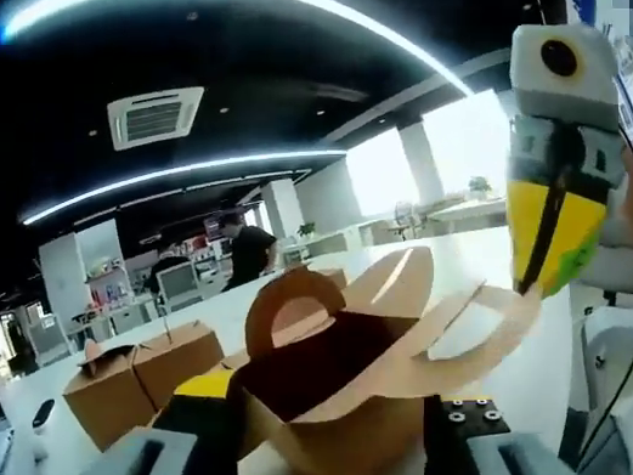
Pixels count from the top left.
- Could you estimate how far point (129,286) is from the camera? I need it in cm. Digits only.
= 297
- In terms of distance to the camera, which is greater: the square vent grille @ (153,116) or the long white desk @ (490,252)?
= square vent grille
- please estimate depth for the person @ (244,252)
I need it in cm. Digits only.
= 226
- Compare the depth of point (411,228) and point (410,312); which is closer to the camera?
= point (410,312)
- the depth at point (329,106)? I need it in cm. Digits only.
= 345
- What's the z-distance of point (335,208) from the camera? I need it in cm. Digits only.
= 546
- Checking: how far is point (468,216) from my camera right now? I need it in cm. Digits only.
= 206
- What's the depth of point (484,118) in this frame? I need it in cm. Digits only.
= 310
